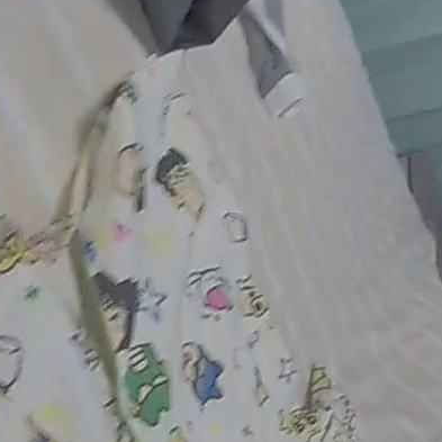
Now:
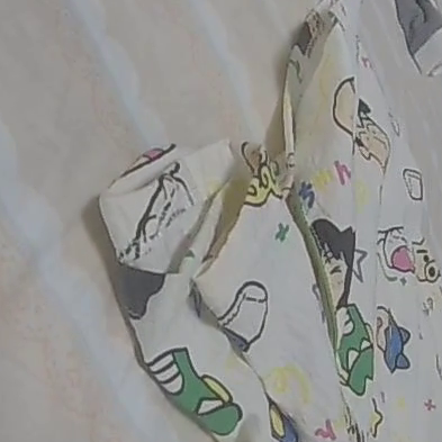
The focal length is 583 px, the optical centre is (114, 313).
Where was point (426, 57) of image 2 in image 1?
[275, 101]
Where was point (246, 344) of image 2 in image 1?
[6, 387]
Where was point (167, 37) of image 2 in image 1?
out of view
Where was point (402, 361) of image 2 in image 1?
[214, 392]
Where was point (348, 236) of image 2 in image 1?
[127, 286]
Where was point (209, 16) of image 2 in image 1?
[5, 90]
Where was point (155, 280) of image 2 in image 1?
out of view
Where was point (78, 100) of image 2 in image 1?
out of view
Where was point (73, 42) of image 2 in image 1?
out of view
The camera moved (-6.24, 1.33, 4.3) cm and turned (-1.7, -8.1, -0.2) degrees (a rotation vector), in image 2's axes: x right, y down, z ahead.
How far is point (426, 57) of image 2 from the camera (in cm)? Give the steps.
Match in image 1: (275, 101)
Lens distortion: too large to triangulate
Depth by eye ≈ 53.4 cm
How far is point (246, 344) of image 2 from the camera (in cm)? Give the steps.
Match in image 1: (6, 387)
Lens distortion: small
Without the rotation = (6, 387) rotated by (1.7, 8.1, 0.2) degrees = (90, 368)
Shift in x = 90 − 246 = -156 px
Pixels from centre = 90 − 114 = -24 px
Depth = (focal length × move right − pixels from centre × move ahead) / shift = (583 × (-6.24) − (-24) × 4.3) / (-156) = (-3637.92 − (-103.2)) / (-156) = -3534.72 / (-156) = 22.7 cm
